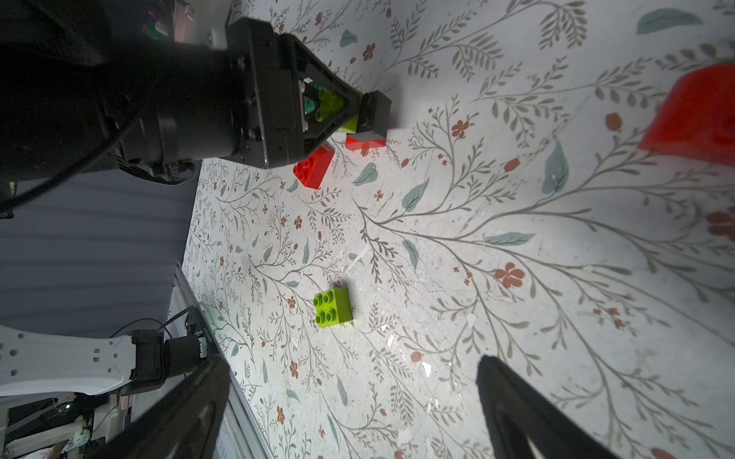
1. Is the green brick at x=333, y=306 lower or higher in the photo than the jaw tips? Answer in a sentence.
In the photo, the green brick at x=333, y=306 appears higher than the jaw tips.
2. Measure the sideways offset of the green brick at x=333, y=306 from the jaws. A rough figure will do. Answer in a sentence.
For the fingers to line up with the green brick at x=333, y=306, the hand should shift 1 inch to the left.
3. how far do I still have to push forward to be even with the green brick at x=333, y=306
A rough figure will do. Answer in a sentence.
Projected onto the approach axis, the distance from the fingertips to the green brick at x=333, y=306 comes to 5 inches.
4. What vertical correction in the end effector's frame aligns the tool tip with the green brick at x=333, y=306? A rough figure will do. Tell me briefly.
You'd move 4 inches down.
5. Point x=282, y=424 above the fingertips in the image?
No.
